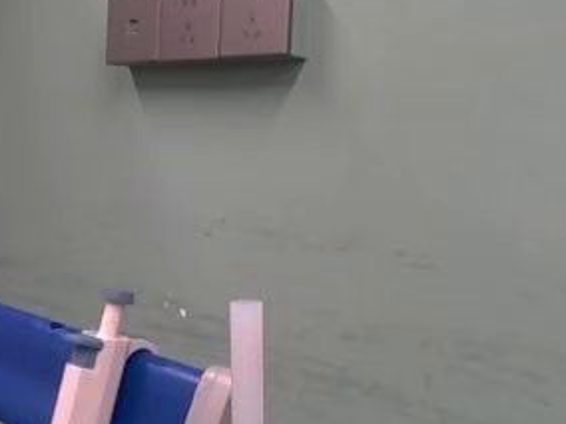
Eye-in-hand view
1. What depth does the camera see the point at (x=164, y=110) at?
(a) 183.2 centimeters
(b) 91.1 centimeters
(b)
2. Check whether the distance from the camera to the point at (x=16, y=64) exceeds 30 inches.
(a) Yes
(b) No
(a)
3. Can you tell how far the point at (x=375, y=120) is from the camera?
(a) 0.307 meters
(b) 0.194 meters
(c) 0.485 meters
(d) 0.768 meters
(d)
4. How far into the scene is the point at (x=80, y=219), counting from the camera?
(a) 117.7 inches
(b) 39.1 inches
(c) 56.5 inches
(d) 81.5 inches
(b)
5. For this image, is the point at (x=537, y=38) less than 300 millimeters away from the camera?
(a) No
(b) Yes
(a)
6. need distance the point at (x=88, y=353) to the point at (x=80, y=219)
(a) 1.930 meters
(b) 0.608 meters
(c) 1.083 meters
(b)
